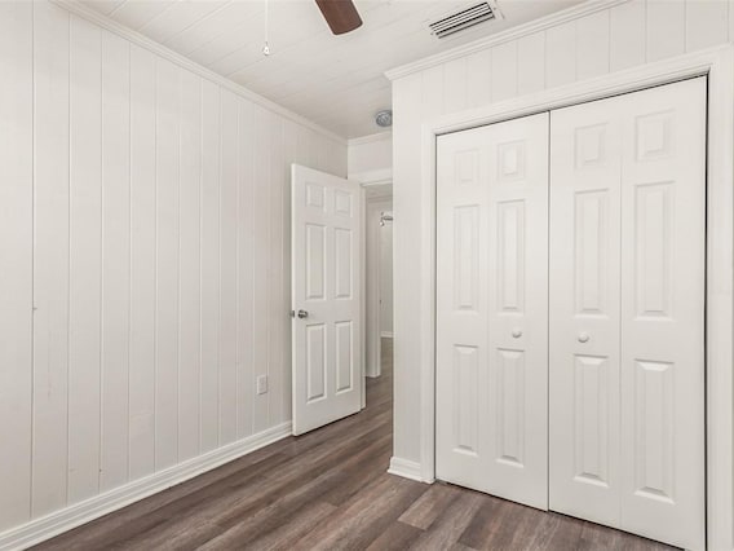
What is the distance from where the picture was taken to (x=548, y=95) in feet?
6.89

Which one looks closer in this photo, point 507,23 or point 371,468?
point 507,23

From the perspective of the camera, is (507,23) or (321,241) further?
(321,241)

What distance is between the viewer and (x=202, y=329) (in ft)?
8.61

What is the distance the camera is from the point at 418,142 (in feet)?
8.28

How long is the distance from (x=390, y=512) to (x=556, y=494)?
84cm

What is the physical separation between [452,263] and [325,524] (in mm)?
1501

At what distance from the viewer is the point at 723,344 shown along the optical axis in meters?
1.72

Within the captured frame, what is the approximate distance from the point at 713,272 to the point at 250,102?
282 centimetres

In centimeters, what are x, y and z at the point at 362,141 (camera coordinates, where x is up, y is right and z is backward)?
(122, -4, -385)

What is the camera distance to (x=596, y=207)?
2.02 metres

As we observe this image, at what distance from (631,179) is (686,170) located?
205 mm

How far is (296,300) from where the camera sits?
3.12m

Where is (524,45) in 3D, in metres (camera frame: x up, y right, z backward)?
(1.19, 0.81, -2.18)

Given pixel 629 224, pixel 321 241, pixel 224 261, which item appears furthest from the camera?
pixel 321 241

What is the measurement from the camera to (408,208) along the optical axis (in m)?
2.55

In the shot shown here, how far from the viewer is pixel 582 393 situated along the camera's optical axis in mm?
2057

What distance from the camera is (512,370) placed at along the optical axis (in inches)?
88.3

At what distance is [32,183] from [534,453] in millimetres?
2728

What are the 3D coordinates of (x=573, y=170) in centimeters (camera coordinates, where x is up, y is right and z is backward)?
(52, 102, -207)

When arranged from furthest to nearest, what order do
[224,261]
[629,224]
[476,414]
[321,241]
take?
[321,241] > [224,261] > [476,414] > [629,224]

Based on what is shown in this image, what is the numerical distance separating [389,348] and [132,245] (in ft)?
17.1
